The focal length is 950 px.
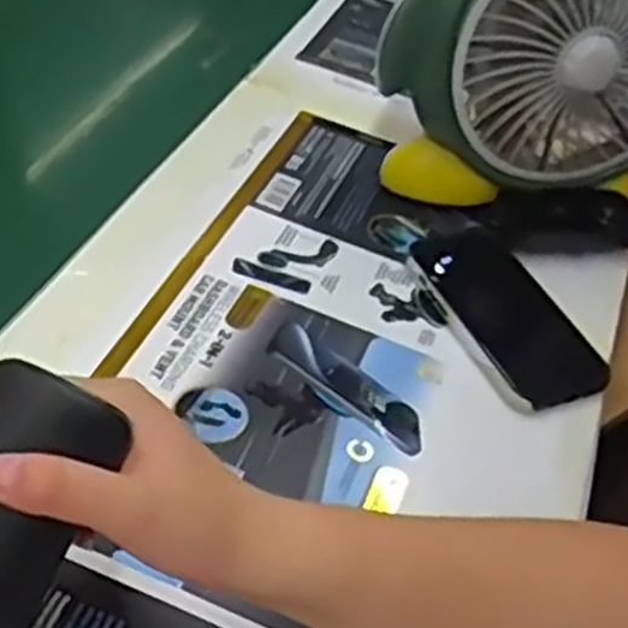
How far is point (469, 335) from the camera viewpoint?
0.601m

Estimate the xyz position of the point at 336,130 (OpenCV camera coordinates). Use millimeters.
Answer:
(18, -147, 769)

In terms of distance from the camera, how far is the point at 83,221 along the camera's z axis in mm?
1252

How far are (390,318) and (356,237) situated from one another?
0.268ft

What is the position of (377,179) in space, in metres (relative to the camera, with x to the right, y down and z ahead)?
(0.048, -0.101, 0.724)

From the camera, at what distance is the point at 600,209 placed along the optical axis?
0.708 meters

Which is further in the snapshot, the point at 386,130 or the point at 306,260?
the point at 386,130

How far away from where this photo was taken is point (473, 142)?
0.690 meters

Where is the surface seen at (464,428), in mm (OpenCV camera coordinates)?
(88, 67, 552)

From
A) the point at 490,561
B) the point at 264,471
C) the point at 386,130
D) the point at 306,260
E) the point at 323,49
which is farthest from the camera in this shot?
the point at 323,49

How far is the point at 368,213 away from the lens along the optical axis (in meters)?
0.689

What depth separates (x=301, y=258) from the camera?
64.5 centimetres

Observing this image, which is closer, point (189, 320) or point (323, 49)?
point (189, 320)

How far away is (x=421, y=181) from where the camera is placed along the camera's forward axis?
0.706m

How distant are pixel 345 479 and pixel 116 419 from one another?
20.2cm

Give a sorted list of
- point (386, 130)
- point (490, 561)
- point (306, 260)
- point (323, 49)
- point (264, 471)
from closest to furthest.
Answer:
1. point (490, 561)
2. point (264, 471)
3. point (306, 260)
4. point (386, 130)
5. point (323, 49)

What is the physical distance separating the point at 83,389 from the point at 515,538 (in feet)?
0.671

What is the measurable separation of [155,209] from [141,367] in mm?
145

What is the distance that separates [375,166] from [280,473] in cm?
30.3

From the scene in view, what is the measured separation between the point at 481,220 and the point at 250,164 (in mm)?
176

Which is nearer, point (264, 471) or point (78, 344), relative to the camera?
point (264, 471)

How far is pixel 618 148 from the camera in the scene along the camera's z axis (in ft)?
2.342

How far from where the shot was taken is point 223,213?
660 mm
